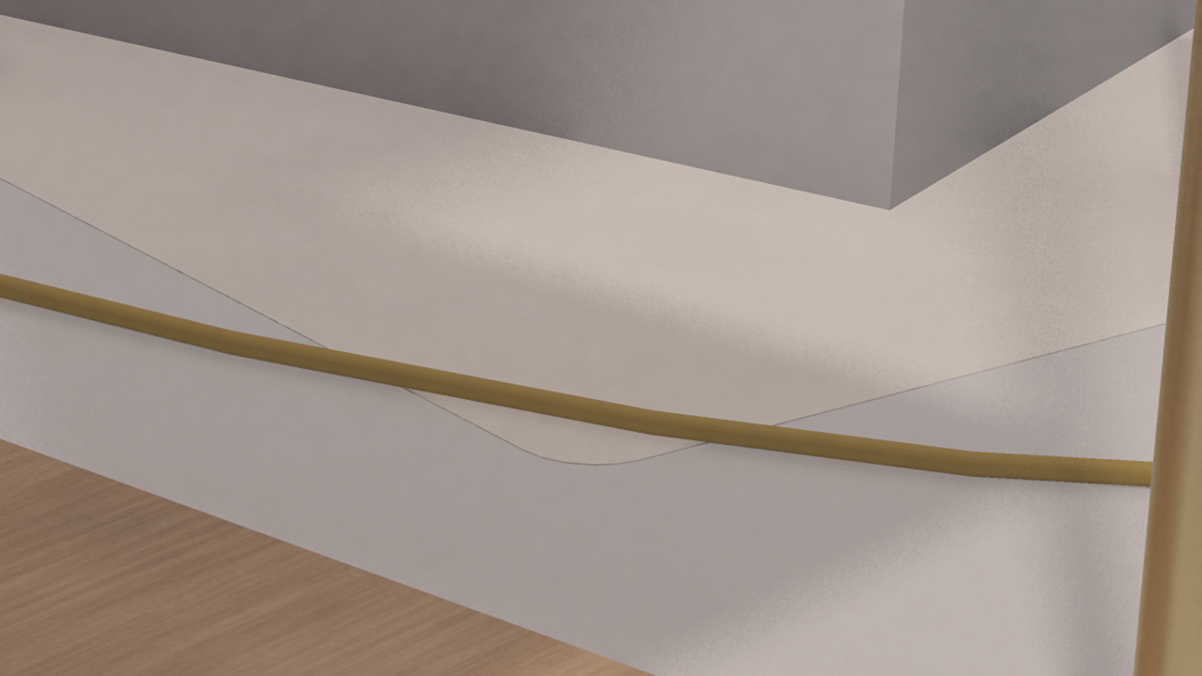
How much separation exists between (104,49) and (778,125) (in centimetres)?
13.4

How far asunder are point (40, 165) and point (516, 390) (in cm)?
13.1

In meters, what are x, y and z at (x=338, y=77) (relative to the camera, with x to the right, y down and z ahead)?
(-0.047, -0.046, 0.841)

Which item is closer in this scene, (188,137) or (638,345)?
(638,345)

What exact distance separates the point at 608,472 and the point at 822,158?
0.132 m

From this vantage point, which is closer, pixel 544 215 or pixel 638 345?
pixel 638 345

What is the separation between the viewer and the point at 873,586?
0.645 m

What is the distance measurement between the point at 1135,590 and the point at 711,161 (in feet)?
0.591

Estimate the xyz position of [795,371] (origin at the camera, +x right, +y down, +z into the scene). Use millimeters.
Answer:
(30, 5, 720)

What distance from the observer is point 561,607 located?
63.4 cm

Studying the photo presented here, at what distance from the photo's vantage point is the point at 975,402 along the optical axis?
2.337ft

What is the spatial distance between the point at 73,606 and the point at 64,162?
22.0 centimetres

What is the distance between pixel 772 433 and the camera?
2.257 ft

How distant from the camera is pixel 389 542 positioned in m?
0.652

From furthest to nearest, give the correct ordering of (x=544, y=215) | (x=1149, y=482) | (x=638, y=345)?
(x=544, y=215), (x=638, y=345), (x=1149, y=482)

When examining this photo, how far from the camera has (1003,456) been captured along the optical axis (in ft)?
2.239

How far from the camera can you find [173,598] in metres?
0.591

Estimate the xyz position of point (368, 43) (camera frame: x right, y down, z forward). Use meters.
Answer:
(-0.041, -0.052, 0.836)

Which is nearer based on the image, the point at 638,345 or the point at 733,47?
the point at 638,345

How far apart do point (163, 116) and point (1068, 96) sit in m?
0.163

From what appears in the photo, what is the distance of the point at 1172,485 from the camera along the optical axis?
51.7 cm

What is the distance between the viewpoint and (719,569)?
64.8 centimetres

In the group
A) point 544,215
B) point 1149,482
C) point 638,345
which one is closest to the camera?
point 1149,482
